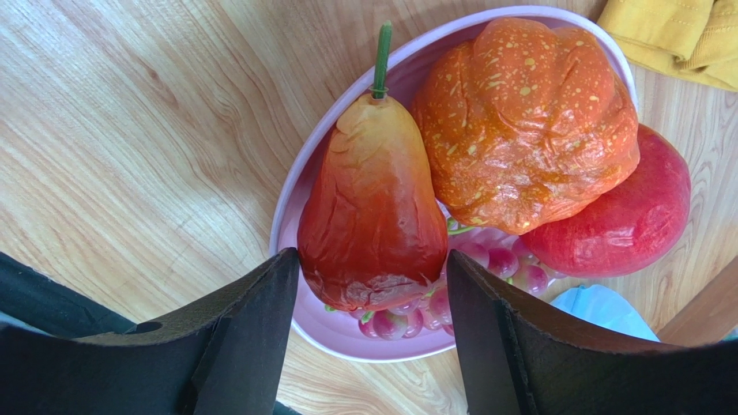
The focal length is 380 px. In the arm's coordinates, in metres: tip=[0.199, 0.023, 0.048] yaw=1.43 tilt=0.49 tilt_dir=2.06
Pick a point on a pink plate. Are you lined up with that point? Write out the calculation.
Pink plate: at (364, 341)
Where the gripper would land: (372, 258)
Offset right in the picture ≈ 0.006 m (as if seen from straight overhead; perspective puts the point's pixel left of the landing spot)
Offset up in the picture ≈ -0.088 m
Picture right, in the arm's axes = (cos(yaw), sin(yaw)) = (cos(1.43), sin(1.43)) = (0.140, 0.990)
Picture up, in the arm's axes = (-sin(yaw), cos(yaw)) = (-0.990, 0.140)
Move = offset right × picture right + offset up × picture up = 0.006 × (0.140, 0.990) + (-0.088) × (-0.990, 0.140) = (0.088, -0.006) m
Goal = tip + move = (0.199, 0.023) + (0.088, -0.006) = (0.287, 0.017) m
Distance to move = √(0.088² + (-0.006)²) = 0.088 m
Lined up (within 0.02 m)? 0.088 ≥ 0.02, so no
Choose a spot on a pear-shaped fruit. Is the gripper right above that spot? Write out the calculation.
Pear-shaped fruit: at (373, 208)
Where the gripper would land: (372, 258)
Offset right in the picture ≈ -0.006 m
Offset up in the picture ≈ 0.033 m
Picture right, in the arm's axes = (cos(yaw), sin(yaw)) = (cos(1.43), sin(1.43)) = (0.140, 0.990)
Picture up, in the arm's axes = (-sin(yaw), cos(yaw)) = (-0.990, 0.140)
Move = offset right × picture right + offset up × picture up = -0.006 × (0.140, 0.990) + 0.033 × (-0.990, 0.140) = (-0.034, -0.001) m
Goal = tip + move = (0.199, 0.023) + (-0.034, -0.001) = (0.165, 0.022) m
Distance to move = √((-0.034)² + (-0.001)²) = 0.034 m
Lined up (within 0.02 m)? 0.034 ≥ 0.02, so no
